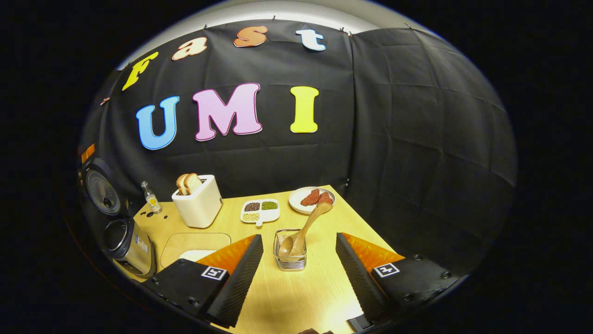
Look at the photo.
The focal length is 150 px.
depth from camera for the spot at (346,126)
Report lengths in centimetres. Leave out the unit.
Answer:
92
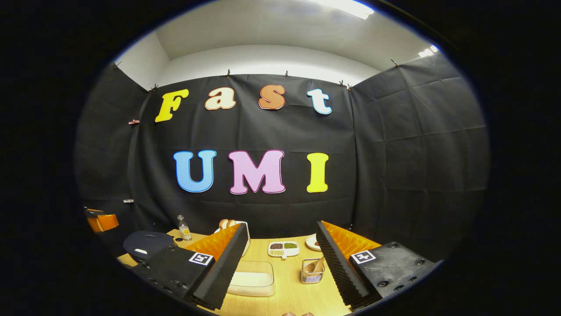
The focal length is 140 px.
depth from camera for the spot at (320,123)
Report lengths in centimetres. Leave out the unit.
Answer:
109
